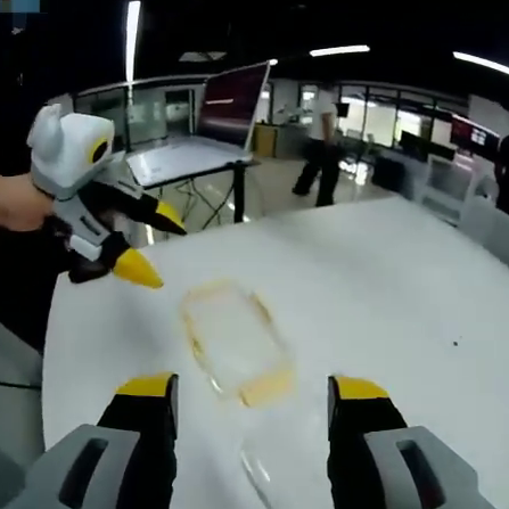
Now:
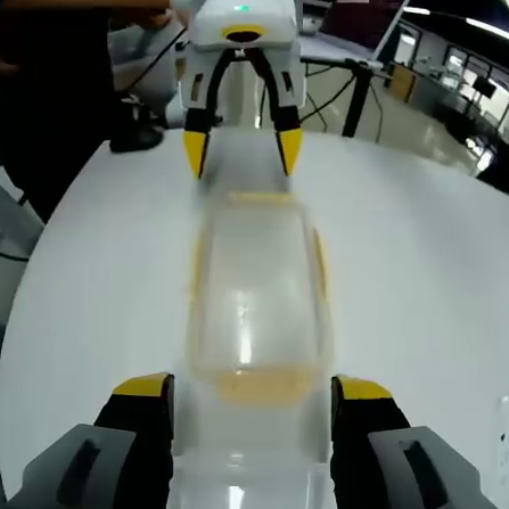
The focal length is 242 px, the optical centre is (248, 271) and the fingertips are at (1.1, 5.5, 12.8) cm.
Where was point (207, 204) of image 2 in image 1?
[175, 304]
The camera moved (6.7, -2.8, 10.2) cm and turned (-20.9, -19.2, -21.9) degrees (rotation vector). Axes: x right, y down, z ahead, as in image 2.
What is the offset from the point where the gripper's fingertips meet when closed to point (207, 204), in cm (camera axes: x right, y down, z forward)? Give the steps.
In image 1: (175, 304)
Lens distortion: small
Corrected for the turn = (175, 304) rotated by (20.9, 19.2, 21.9) degrees = (266, 202)
Parallax in x = 266 - 207 = 59 px
Pixels from centre = 266 - 248 = 18 px
Depth = (focal length * move right - pixels from centre * move ahead) / parallax = (242 * 6.7 - 18 * 10.2) / 59 = (1621.4 - 183.6) / 59 = 1437.8 / 59 = 24.4 cm
Right of the camera: about -4.3 cm
Down from the camera: about -7.1 cm
From the fingertips = (right, down, depth) - fingertips = (-4.3, -7.1, 24.4) - (1.1, 5.5, 12.8) = (-5.4, -12.6, 11.6) cm
Between the fingers? no
